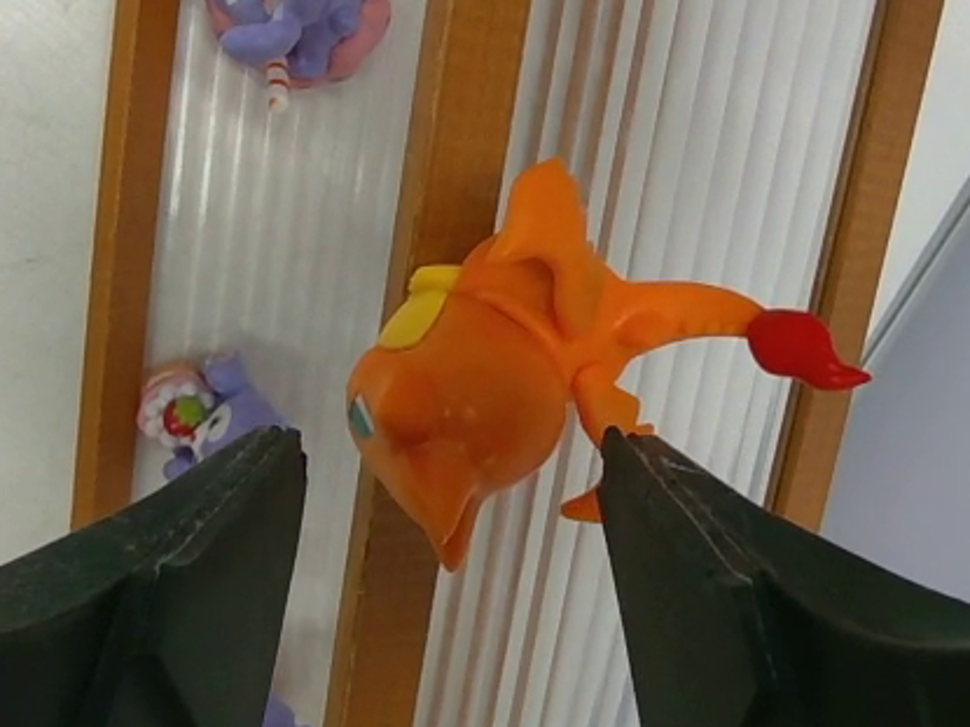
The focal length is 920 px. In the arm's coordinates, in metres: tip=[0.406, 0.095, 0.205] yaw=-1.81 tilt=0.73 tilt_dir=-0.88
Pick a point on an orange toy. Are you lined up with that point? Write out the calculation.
Orange toy: pixel (529, 328)
Where the gripper would land if lowered straight down: (405, 369)
Offset right in the picture ≈ 0.024 m
Offset up in the picture ≈ 0.004 m
Picture right, in the arm's axes = (cos(yaw), sin(yaw)) = (cos(-1.81), sin(-1.81)) = (-0.237, -0.972)
Picture up, in the arm's axes = (-sin(yaw), cos(yaw)) = (0.972, -0.237)
Move = offset right × picture right + offset up × picture up = 0.024 × (-0.237, -0.972) + 0.004 × (0.972, -0.237) = (-0.002, -0.024) m
Goal = tip + move = (0.406, 0.095) + (-0.002, -0.024) = (0.404, 0.071) m
Length of the move = √((-0.002)² + (-0.024)²) = 0.024 m
Lined up (within 0.02 m)? 0.024 ≥ 0.02, so no
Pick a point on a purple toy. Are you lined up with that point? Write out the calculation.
Purple toy: pixel (202, 407)
Where the gripper would land if lowered straight down: (405, 369)
Offset right in the picture ≈ -0.001 m
Offset up in the picture ≈ -0.071 m
Picture right, in the arm's axes = (cos(yaw), sin(yaw)) = (cos(-1.81), sin(-1.81)) = (-0.237, -0.972)
Picture up, in the arm's axes = (-sin(yaw), cos(yaw)) = (0.972, -0.237)
Move = offset right × picture right + offset up × picture up = -0.001 × (-0.237, -0.972) + (-0.071) × (0.972, -0.237) = (-0.069, 0.018) m
Goal = tip + move = (0.406, 0.095) + (-0.069, 0.018) = (0.337, 0.113) m
Length of the move = √((-0.069)² + 0.018²) = 0.071 m
Lined up (within 0.02 m)? 0.071 ≥ 0.02, so no
